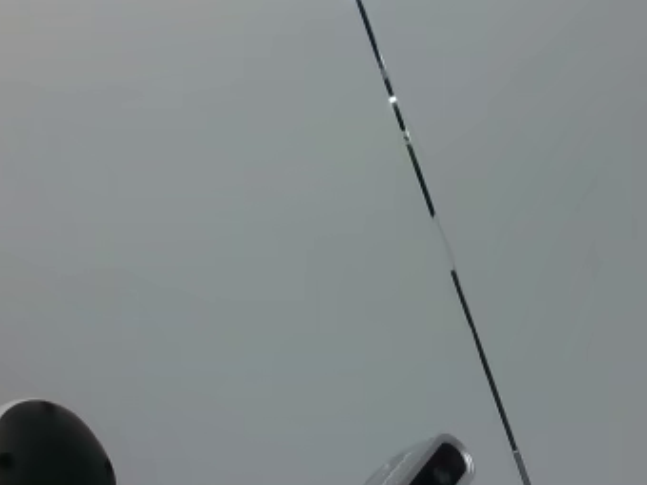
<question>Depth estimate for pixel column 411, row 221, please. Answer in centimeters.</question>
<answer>Approximately 87.1 cm.</answer>
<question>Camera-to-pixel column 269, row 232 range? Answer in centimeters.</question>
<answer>86.6 cm or so.</answer>
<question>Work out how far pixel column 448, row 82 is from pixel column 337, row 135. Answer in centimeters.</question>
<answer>They're about 9.7 cm apart.</answer>
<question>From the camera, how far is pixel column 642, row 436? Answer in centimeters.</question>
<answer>Around 85.1 cm.</answer>
